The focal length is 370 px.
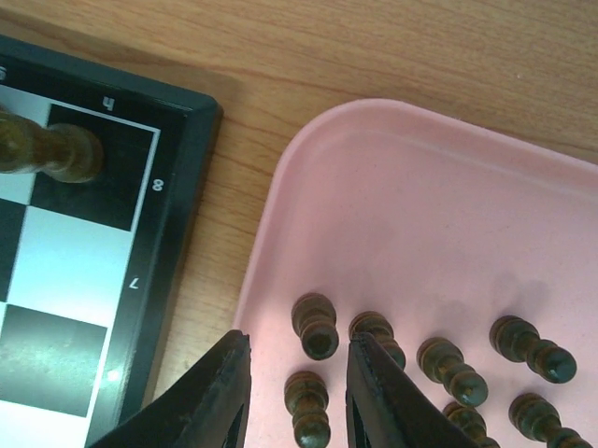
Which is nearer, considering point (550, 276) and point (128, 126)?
point (128, 126)

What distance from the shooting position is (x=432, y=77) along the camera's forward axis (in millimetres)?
129

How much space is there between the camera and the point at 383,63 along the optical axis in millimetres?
128

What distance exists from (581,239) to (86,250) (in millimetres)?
172

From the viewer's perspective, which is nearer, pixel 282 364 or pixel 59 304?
pixel 59 304

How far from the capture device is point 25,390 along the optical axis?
114 millimetres

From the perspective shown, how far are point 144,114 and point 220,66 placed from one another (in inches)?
1.29

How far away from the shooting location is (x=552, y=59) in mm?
131

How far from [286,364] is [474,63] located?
0.128m

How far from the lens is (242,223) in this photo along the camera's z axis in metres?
0.130

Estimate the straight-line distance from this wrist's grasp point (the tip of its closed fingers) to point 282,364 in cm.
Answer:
4.2

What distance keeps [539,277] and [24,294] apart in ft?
0.577

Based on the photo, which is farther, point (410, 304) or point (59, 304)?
point (410, 304)

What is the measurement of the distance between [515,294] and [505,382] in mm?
34

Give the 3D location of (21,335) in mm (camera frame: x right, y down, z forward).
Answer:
(-87, 35, 113)

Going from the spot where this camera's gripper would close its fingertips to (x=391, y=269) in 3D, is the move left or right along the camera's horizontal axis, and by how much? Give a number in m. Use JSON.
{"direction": "right", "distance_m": 0.032}

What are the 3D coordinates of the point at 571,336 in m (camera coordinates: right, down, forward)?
(0.103, 0.043, 0.138)

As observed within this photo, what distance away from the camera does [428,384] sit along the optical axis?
0.448ft

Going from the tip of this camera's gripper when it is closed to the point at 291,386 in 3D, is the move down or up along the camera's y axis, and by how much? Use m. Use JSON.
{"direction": "down", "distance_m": 0.025}

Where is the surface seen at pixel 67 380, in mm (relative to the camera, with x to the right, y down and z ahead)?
(-74, 50, 115)

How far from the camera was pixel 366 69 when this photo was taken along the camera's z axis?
128 millimetres

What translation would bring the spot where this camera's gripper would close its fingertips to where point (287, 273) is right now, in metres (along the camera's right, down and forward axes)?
(-0.005, -0.016, 0.035)

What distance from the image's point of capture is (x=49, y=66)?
0.106m

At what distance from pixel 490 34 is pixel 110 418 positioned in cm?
18.4

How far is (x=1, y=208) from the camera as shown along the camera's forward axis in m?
0.109
